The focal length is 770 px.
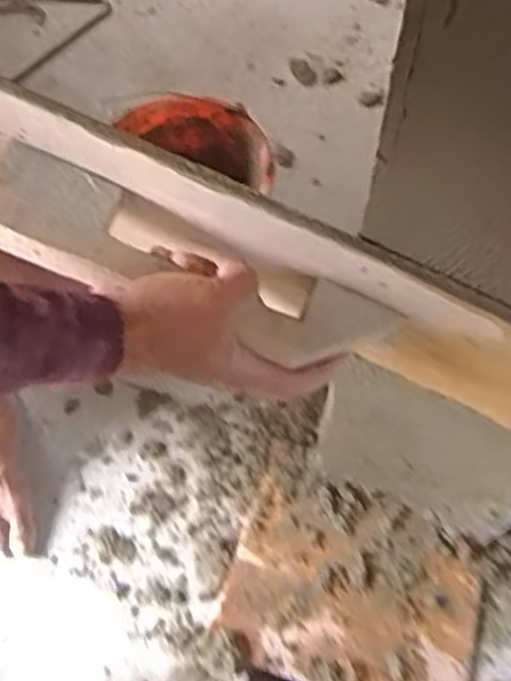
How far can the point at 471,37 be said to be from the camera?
0.870 ft

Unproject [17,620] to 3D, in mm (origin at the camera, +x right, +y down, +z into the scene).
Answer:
(-278, 319, 956)

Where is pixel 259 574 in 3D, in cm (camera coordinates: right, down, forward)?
(0.4, 26.8, 95.8)

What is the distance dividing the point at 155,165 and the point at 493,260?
18.7 cm

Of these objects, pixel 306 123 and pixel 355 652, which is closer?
pixel 355 652

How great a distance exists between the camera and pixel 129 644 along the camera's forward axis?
0.94 meters

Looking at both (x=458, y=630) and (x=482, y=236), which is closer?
(x=482, y=236)

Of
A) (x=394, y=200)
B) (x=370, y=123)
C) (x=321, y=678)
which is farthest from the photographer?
(x=370, y=123)

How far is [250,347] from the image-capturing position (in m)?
0.46

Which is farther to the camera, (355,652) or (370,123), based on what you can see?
(370,123)

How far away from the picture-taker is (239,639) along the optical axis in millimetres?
928

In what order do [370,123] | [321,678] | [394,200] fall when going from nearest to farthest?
[394,200] → [321,678] → [370,123]

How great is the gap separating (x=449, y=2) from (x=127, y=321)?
0.24 metres

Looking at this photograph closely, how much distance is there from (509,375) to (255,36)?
0.94 m

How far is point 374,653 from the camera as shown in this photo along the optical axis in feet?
3.06

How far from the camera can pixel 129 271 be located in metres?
0.45

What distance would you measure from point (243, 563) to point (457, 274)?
0.63 m

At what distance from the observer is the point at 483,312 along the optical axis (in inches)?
17.23

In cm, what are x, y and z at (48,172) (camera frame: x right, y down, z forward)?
(-12.4, -10.1, 45.2)

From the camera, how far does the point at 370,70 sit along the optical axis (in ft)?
4.02

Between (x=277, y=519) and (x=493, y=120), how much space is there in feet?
2.43

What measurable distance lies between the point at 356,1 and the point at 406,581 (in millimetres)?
915

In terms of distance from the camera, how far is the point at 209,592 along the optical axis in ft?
3.13
